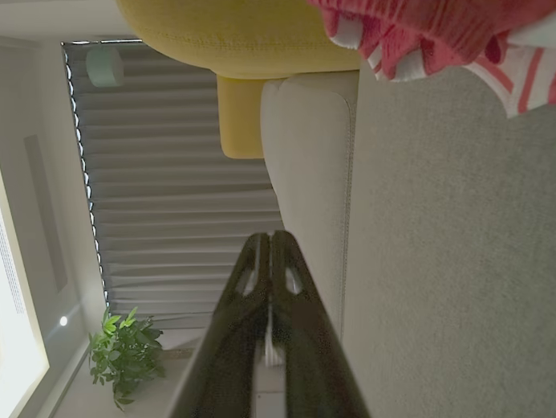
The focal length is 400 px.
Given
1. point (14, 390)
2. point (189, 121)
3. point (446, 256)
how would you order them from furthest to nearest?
point (189, 121) → point (14, 390) → point (446, 256)

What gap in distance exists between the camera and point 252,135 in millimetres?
2951

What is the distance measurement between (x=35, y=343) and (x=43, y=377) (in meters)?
0.446

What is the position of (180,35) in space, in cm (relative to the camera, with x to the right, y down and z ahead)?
(-12.8, -22.6, 51.2)

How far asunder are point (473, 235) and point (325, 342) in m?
0.153

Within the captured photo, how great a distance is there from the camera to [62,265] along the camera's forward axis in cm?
396.5

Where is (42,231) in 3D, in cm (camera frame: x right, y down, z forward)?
(-220.5, 21.4, 360.9)

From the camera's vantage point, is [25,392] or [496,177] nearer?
[496,177]

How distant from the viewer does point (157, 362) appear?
3.743m

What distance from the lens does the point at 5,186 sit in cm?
305.3

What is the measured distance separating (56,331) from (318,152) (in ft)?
13.322

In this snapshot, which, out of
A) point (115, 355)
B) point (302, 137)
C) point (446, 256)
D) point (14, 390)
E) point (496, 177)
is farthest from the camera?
point (115, 355)

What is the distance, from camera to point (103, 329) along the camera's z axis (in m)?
3.700

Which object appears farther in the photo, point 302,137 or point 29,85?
point 29,85

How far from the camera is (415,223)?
0.836ft

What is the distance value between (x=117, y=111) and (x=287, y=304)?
4056 millimetres

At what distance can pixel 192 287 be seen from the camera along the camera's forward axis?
434.4cm

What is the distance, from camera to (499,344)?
0.592 ft

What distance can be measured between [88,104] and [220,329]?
4150 millimetres

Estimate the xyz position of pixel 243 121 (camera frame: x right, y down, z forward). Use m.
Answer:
(-0.255, -0.640, 2.902)

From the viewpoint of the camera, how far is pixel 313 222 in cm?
77.0

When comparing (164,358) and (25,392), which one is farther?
(164,358)

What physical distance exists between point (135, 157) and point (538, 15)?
4.045 metres
